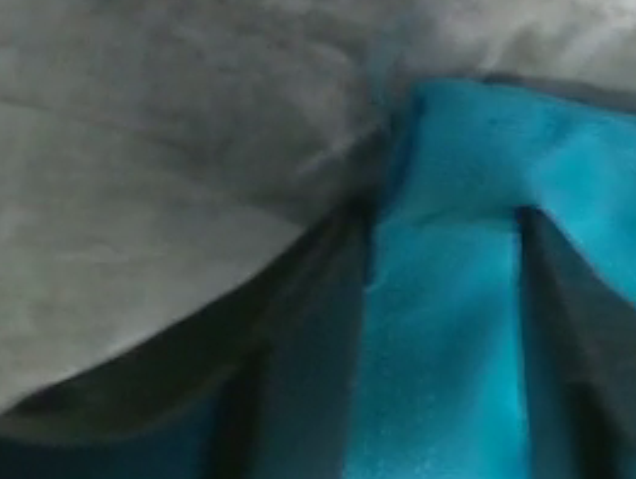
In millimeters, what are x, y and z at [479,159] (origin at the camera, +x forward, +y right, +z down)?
(144, 25, -12)

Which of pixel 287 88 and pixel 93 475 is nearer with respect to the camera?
pixel 93 475

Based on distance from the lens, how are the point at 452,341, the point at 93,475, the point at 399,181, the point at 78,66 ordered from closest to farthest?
the point at 93,475 → the point at 78,66 → the point at 399,181 → the point at 452,341

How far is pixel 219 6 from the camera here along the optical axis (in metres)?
0.119

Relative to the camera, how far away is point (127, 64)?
0.400ft

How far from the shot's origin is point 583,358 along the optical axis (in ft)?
0.283

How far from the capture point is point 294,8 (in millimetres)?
122

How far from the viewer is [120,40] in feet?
0.391

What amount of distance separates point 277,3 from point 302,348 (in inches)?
1.84

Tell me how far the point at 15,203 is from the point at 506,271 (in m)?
0.078

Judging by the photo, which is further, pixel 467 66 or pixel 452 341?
pixel 452 341

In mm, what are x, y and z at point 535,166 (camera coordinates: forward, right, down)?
(147, 34, -11)

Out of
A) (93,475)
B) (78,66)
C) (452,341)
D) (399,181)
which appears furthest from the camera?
(452,341)

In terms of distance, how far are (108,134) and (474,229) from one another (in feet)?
0.194

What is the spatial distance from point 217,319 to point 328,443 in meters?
0.026

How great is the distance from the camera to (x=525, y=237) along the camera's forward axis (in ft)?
0.422

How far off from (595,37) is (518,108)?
0.016 metres

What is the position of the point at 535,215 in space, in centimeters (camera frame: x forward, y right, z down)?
(13.7, 3.2, -0.3)

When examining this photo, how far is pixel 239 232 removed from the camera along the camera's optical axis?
0.149 m

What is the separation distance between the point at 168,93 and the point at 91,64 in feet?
0.035

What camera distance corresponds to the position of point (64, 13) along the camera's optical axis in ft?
0.377

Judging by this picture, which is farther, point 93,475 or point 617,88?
point 617,88

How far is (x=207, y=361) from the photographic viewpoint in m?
0.090
